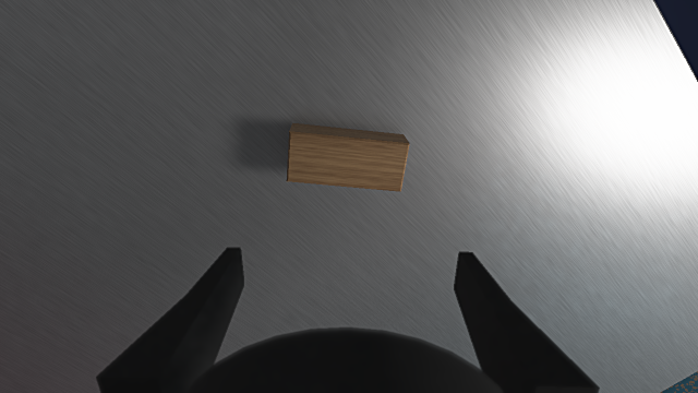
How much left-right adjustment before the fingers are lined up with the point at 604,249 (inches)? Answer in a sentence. The side offset from the fingertips to the point at 604,249 works out to 8.6 in to the right.
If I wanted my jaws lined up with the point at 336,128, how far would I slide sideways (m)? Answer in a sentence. Measured left/right from the fingertips, the point at 336,128 sits 0.011 m to the left.
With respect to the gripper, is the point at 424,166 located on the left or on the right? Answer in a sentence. From the hand's current position, the point at 424,166 is to the right.
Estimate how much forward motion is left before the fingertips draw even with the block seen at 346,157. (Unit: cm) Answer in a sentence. To be level with the block seen at 346,157, the gripper must still advance 14.9 cm.
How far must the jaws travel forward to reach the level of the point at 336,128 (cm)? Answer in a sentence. Ignoring sideways offset, the point at 336,128 is ahead of the fingertips along the approach axis by 17.2 cm.
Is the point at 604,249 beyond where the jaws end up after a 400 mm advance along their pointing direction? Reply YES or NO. NO
